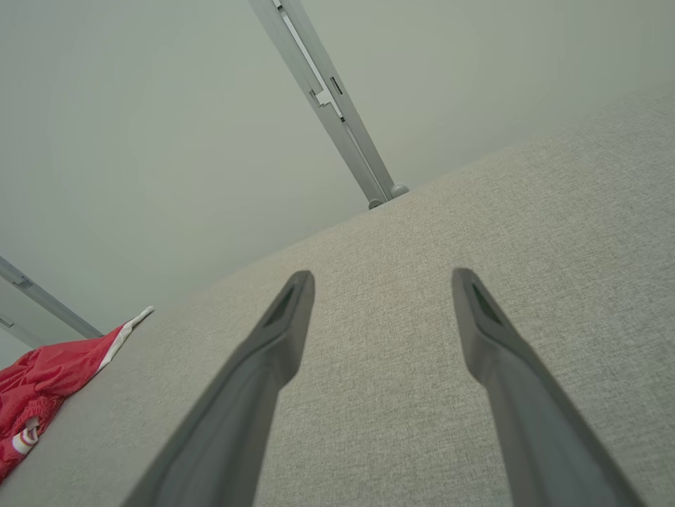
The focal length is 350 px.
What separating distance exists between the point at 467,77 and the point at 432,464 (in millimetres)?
605

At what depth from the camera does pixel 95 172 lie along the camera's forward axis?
74.5 cm

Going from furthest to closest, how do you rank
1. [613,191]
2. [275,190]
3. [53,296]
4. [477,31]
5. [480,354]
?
[53,296] > [275,190] > [477,31] > [613,191] > [480,354]

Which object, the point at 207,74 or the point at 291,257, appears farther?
the point at 207,74

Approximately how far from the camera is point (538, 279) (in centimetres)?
22.7

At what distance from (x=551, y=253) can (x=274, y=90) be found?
1.799 ft

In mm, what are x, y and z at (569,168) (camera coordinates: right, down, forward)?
(211, -77, 295)

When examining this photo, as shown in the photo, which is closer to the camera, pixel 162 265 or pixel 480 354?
pixel 480 354

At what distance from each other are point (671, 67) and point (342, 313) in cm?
72.6

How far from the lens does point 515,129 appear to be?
2.051ft

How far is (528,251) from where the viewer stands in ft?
0.814

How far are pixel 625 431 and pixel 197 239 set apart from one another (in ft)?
2.736

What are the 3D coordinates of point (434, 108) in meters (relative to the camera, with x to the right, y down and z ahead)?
(0.178, -0.266, 0.618)

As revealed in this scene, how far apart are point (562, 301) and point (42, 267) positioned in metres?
1.148

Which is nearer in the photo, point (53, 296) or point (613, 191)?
point (613, 191)

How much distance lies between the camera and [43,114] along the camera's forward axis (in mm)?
675

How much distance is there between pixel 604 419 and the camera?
15.3 centimetres

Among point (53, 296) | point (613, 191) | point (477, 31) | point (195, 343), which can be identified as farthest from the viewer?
point (53, 296)

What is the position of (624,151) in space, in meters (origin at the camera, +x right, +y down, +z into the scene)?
(0.251, -0.090, 0.276)

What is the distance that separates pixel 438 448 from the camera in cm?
18.5

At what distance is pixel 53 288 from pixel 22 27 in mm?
651

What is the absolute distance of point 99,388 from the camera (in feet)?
1.551

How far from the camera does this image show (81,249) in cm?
87.8
